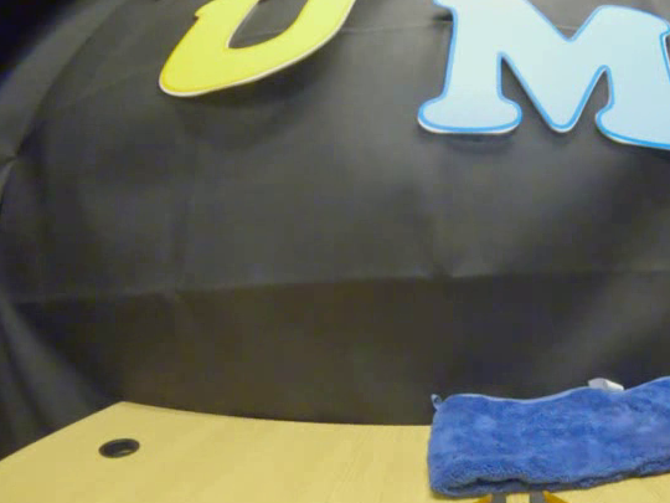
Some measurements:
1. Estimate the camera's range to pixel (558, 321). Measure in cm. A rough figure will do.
39
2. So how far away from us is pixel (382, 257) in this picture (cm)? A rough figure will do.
44
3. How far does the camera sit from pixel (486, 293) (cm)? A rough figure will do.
41
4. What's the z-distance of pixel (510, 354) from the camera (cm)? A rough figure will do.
40
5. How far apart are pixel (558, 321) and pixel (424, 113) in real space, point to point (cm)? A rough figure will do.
33
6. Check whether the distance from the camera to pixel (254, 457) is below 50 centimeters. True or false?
True.
